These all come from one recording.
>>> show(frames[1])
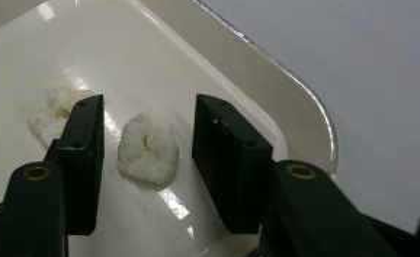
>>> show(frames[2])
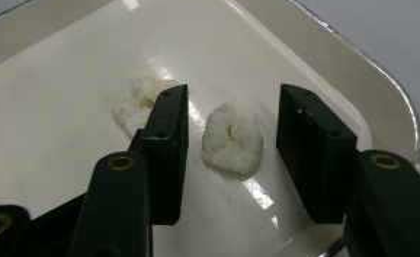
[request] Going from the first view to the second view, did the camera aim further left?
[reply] yes
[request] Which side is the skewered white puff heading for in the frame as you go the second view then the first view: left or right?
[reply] left
